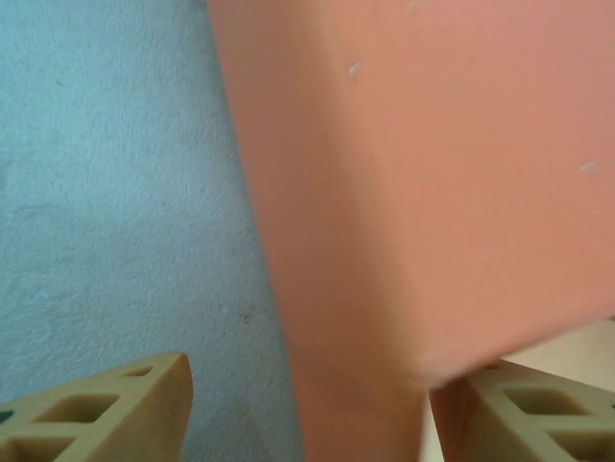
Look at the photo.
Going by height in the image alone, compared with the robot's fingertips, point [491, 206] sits higher.
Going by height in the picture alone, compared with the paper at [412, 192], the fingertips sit lower.
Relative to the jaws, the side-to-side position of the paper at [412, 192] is 0.019 m to the right.
